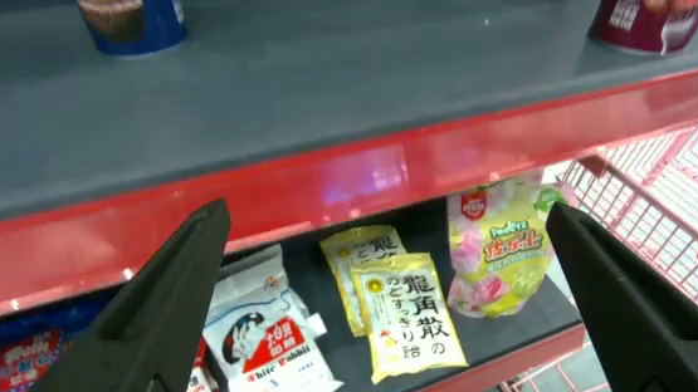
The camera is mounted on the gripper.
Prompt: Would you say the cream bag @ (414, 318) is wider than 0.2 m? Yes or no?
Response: No

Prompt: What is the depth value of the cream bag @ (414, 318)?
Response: 0.579 m

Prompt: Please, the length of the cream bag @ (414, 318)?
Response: 0.184 m

